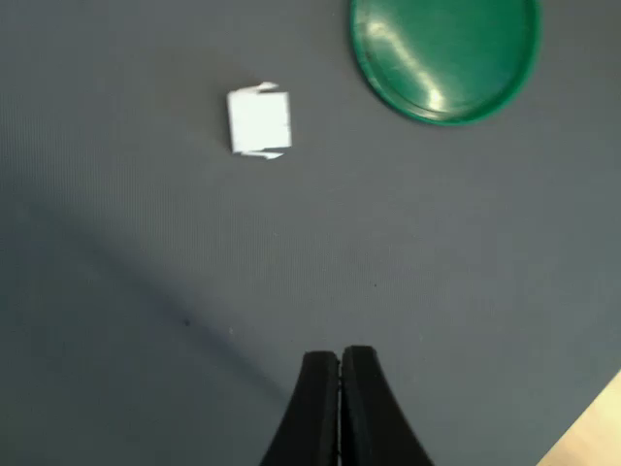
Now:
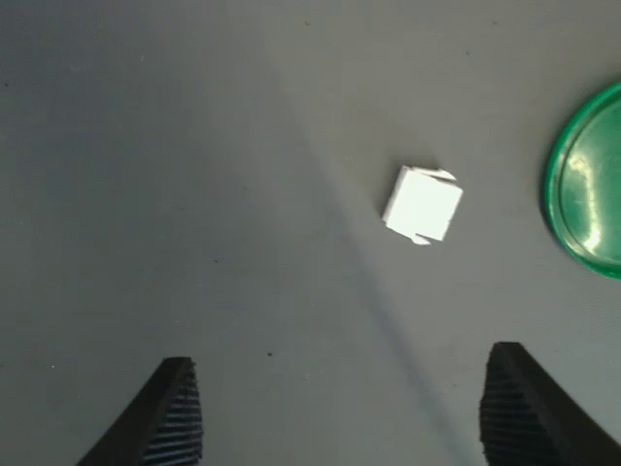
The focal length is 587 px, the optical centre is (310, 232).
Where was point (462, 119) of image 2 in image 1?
[261, 33]
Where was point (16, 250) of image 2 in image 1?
out of view
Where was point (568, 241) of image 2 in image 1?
[406, 107]
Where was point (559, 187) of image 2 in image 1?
[373, 60]
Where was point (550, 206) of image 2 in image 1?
[373, 79]
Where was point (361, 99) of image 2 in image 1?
[163, 48]
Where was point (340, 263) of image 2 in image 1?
[213, 206]
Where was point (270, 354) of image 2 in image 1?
[187, 320]
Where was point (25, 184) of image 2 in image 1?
out of view
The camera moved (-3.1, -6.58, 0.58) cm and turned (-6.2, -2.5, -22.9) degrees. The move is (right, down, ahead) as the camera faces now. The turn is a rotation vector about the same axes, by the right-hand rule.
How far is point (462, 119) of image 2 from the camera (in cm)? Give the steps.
Match in image 1: (261, 33)
Lens distortion: small
Without the rotation = (261, 33) rotated by (6.2, 2.5, 22.9) degrees = (382, -38)
Disparity in y = -38 − 119 = -157 px
Pixels from centre = -38 − 232 = -270 px
Depth = (focal length × move down − pixels from centre × move ahead) / disparity = (587 × (-6.58) − (-270) × 0.58) / (-157) = (-3862.46 − (-156.6)) / (-157) = -3705.86 / (-157) = 23.6 cm
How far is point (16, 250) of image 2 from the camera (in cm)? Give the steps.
Match in image 1: out of view, so can't triangulate
Depth by eye ≈ 24.0 cm
